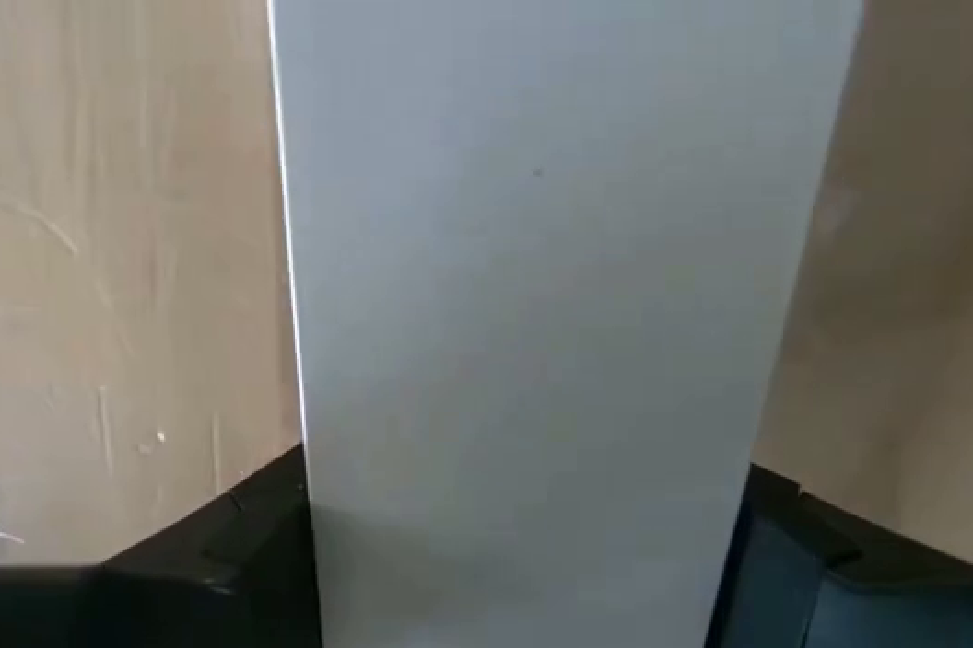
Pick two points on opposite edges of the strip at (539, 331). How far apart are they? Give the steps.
Real size: about 5.2 cm
Edge pixels: (297, 331), (782, 331)
Size in the image = 782 - 297 = 485 px
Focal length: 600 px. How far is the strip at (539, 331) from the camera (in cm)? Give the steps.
Distance from the camera = focal length * real size / size in the image = 600 * 5.2 / 485 = 6.4 cm
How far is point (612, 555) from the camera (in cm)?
7.3
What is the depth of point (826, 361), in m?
0.113
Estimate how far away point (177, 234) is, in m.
0.126
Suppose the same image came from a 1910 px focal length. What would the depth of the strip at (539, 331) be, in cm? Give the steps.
Distance from the camera = focal length * real size / size in the image = 1910 * 5.2 / 485 = 20.5 cm
